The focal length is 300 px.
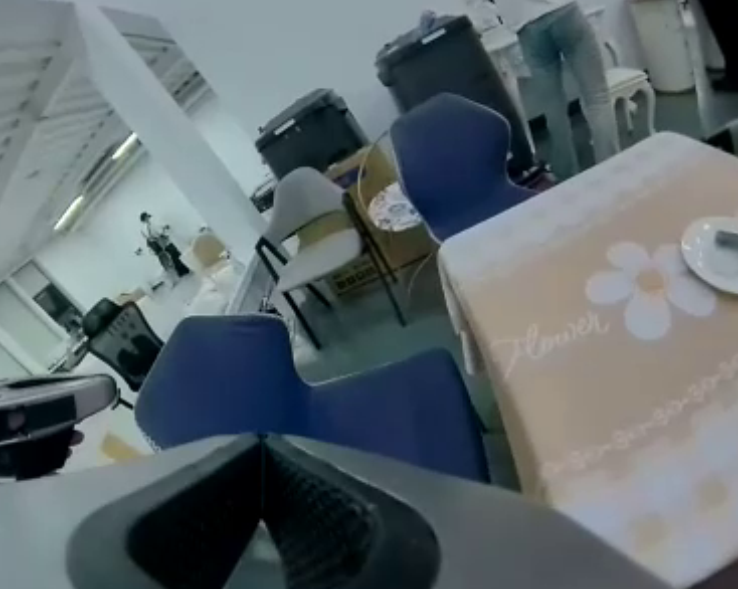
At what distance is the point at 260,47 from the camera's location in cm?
172.0

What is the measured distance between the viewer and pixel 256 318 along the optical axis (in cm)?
67.3

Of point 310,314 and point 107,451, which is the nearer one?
point 107,451

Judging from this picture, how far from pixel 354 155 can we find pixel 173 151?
3.277ft

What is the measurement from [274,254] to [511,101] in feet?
5.090

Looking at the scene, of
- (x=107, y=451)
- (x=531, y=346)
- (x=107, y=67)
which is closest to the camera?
(x=531, y=346)

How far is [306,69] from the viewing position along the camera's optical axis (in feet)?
6.076

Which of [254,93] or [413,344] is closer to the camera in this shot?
[413,344]

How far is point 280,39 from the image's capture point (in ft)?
5.604

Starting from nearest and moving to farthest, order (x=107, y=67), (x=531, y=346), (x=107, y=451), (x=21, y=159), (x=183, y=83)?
(x=531, y=346), (x=107, y=451), (x=107, y=67), (x=21, y=159), (x=183, y=83)

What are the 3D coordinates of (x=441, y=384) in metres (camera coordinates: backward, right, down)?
(-0.679, 0.163, 0.195)

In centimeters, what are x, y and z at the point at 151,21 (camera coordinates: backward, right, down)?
(-142.2, -146.2, -216.9)

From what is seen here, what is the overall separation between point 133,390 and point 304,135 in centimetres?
214.0

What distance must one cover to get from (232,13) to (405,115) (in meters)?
1.799

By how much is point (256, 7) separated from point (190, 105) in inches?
116.89

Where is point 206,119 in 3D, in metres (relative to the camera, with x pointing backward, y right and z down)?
(-3.784, -2.329, -2.760)

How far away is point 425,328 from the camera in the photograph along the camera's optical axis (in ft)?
4.615

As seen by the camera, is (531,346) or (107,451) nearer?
(531,346)

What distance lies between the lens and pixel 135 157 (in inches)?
139.31

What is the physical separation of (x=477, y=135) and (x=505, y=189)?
22.2 centimetres

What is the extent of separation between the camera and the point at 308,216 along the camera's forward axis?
5.056 ft

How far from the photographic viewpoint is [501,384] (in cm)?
40.0

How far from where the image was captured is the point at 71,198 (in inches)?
117.44
